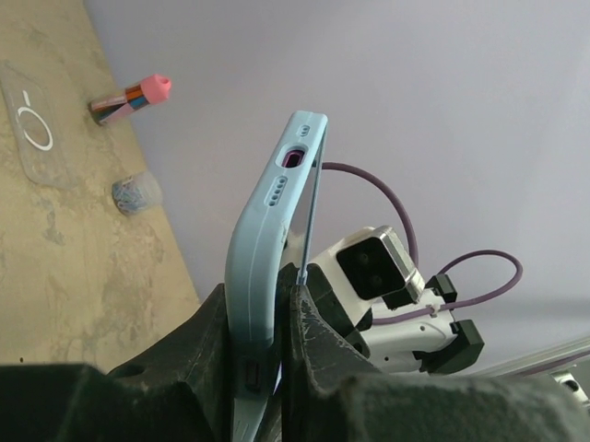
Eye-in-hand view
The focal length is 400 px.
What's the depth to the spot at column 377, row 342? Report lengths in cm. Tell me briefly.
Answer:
Its depth is about 42.1 cm.
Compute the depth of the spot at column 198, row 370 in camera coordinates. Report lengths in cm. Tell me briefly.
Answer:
Estimated at 7.2 cm.
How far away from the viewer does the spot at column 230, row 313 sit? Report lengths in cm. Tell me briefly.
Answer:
The depth is 9.4 cm.
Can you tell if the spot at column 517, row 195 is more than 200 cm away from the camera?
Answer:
no
